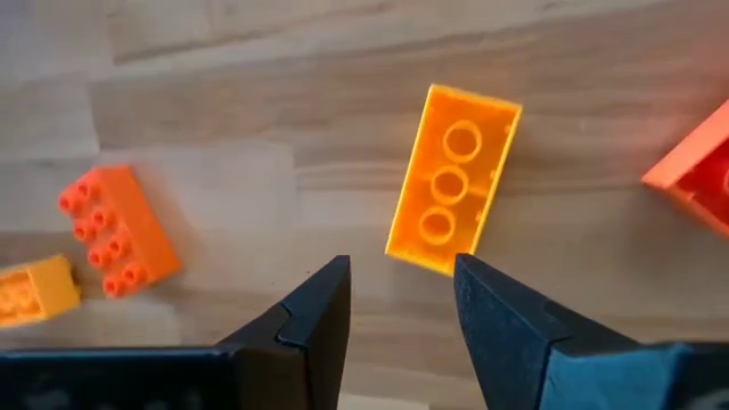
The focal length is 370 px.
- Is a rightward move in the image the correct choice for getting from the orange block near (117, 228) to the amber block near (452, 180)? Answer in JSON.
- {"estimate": "yes"}
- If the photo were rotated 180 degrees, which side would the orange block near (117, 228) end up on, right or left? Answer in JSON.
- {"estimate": "right"}
